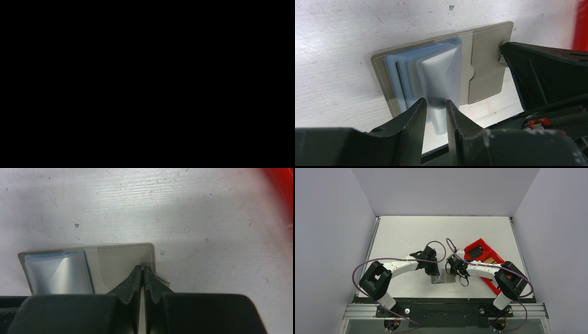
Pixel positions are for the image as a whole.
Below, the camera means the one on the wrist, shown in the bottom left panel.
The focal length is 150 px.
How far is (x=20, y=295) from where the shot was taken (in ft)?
0.66

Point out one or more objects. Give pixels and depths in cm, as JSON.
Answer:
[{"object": "card holder", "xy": [114, 260], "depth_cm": 16.1}]

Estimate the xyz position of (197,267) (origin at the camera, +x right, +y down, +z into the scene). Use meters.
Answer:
(0.052, 0.017, 0.149)

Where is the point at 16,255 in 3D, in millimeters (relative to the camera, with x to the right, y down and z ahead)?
(-160, 7, 183)

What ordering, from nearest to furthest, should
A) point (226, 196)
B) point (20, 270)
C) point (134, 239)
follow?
point (226, 196), point (134, 239), point (20, 270)

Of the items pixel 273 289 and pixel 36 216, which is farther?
pixel 36 216

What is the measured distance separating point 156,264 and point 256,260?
93 mm

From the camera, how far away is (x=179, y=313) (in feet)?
0.10

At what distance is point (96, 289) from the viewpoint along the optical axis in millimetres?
175

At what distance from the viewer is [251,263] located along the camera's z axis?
13.9 cm

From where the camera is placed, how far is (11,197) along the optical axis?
0.16 meters

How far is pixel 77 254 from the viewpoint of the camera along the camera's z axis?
16.1 centimetres

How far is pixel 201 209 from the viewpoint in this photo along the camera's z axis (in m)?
0.13

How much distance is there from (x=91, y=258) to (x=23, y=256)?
92 mm

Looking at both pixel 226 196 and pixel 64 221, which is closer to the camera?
pixel 226 196

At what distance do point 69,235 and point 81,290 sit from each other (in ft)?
0.20

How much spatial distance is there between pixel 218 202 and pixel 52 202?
0.16 m

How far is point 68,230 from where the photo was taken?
16.2 cm
